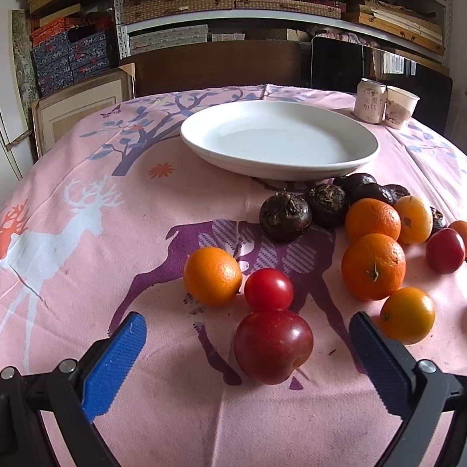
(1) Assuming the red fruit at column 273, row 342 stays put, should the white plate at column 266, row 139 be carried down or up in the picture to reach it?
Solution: down
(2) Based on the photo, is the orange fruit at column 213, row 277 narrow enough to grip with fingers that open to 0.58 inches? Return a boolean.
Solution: false
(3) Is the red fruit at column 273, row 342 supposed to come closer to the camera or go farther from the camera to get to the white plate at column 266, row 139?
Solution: farther
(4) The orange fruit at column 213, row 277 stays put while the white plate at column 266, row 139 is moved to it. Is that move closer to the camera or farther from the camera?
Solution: closer
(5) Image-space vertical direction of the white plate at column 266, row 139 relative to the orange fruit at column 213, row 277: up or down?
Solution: up
